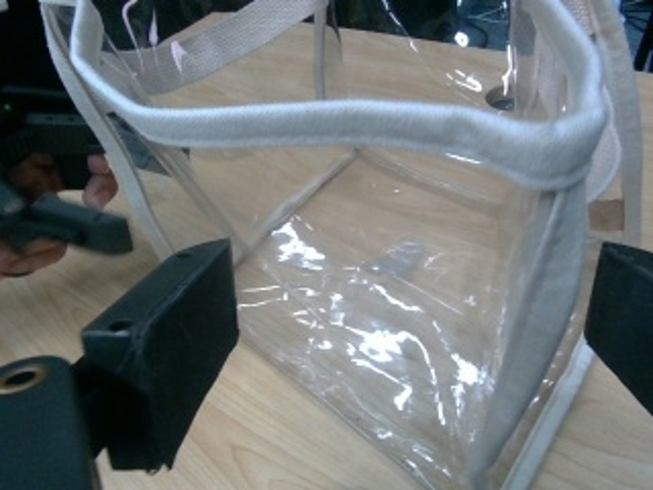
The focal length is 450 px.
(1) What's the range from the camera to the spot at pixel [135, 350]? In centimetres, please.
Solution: 6.4 cm
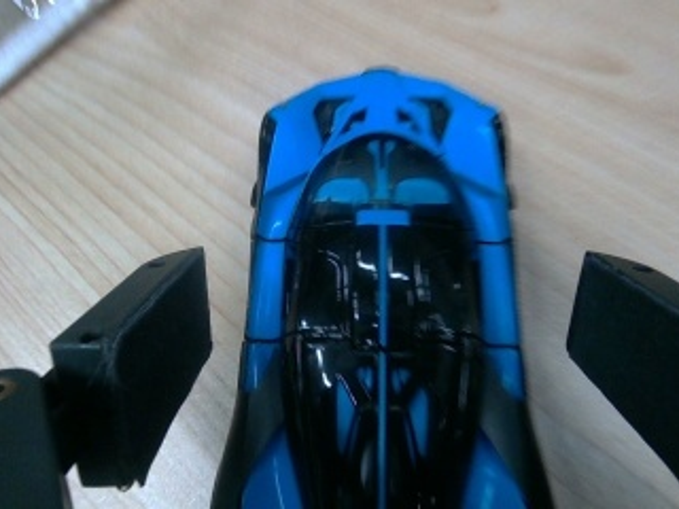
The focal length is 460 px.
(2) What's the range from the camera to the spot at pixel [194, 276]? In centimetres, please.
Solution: 8.4 cm
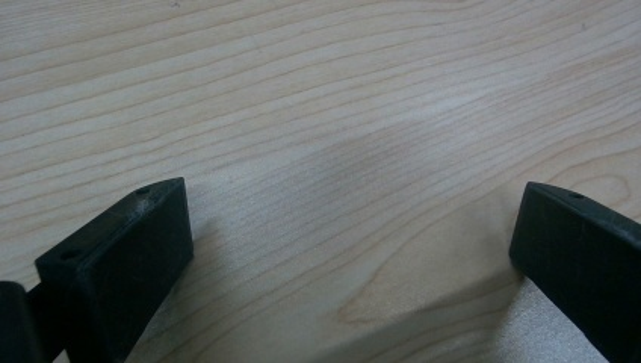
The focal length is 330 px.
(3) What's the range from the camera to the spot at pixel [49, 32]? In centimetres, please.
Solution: 13.4 cm
